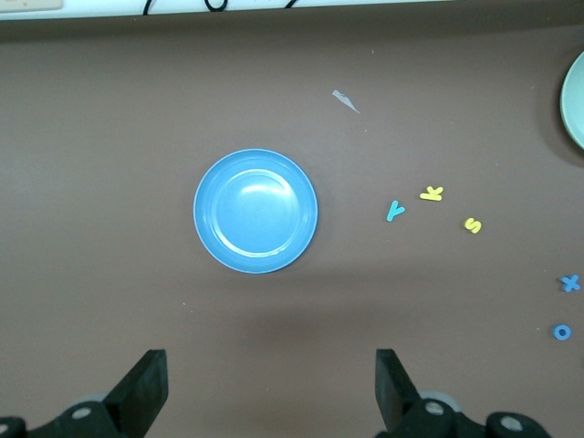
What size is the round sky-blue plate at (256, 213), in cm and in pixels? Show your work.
Physical span ≈ 19.9 cm
Opposite edges: (193, 211), (318, 211)
Span in the image = 318 - 193 = 125 px
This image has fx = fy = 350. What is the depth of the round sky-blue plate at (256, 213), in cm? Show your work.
Distance = focal length · physical span / span in the image = 350 · 19.9 / 125 = 55.7 cm
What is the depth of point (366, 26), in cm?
56.2
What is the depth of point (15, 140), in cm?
60.0
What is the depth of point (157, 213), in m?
0.594
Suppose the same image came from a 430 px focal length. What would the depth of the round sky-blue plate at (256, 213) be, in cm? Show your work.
Distance = focal length · physical span / span in the image = 430 · 19.9 / 125 = 68.5 cm
